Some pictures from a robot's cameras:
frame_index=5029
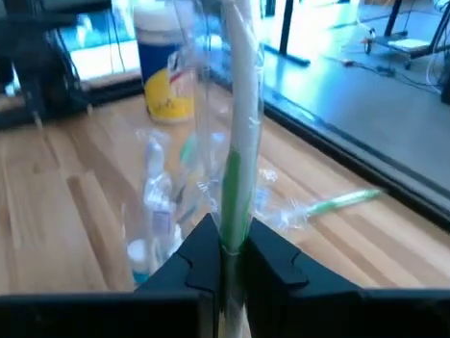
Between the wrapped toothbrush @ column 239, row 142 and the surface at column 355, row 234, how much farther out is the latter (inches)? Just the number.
13.3
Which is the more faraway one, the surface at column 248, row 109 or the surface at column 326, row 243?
surface at column 326, row 243
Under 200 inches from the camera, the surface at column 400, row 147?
Yep
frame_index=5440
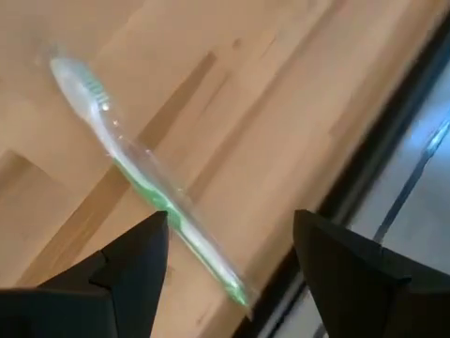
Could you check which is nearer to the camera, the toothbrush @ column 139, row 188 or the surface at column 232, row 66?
toothbrush @ column 139, row 188
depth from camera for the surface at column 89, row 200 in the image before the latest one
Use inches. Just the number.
18.0
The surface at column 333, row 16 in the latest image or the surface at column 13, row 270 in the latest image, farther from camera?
surface at column 333, row 16 in the latest image
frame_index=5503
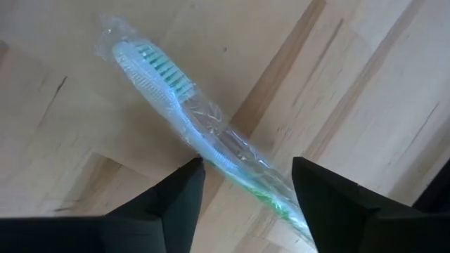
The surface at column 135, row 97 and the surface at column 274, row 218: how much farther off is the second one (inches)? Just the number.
1.2
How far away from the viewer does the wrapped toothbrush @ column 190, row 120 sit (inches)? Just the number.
3.7
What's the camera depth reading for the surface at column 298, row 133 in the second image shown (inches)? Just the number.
8.8
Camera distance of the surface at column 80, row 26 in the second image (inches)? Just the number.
5.8
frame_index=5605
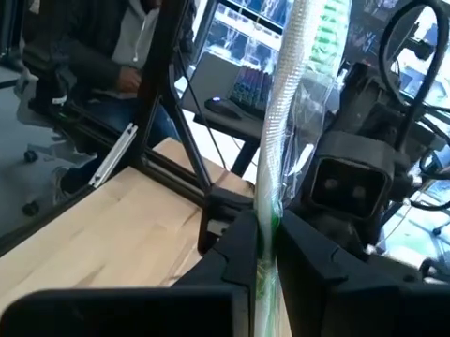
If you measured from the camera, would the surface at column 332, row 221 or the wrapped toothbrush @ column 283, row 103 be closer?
wrapped toothbrush @ column 283, row 103
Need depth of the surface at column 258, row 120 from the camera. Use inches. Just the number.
40.9
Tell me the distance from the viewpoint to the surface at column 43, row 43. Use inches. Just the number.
27.1
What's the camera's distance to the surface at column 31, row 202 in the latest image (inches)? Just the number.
61.8
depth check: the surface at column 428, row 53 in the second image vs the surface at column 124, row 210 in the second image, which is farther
surface at column 428, row 53 in the second image
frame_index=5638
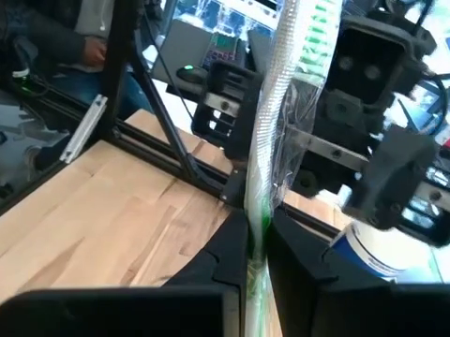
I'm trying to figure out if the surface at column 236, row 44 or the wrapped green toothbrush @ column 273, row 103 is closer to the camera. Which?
wrapped green toothbrush @ column 273, row 103
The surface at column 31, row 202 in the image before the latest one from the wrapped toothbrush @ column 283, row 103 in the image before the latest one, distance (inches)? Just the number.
70.5
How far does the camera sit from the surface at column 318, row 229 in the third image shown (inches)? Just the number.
3.2
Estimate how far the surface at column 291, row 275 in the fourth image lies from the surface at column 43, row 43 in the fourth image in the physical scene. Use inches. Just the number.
31.5
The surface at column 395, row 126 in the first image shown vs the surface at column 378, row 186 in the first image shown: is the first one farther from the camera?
Yep
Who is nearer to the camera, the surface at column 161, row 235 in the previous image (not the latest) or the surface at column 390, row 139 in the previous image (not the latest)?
surface at column 390, row 139 in the previous image (not the latest)
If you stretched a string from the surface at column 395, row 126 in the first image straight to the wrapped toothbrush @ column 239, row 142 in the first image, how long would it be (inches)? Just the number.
103.2
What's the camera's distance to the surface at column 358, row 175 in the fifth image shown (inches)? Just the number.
7.8
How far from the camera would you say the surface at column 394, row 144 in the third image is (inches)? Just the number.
4.7
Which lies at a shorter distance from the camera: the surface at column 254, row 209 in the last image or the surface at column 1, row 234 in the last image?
surface at column 254, row 209 in the last image
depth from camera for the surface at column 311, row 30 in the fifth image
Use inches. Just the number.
3.4
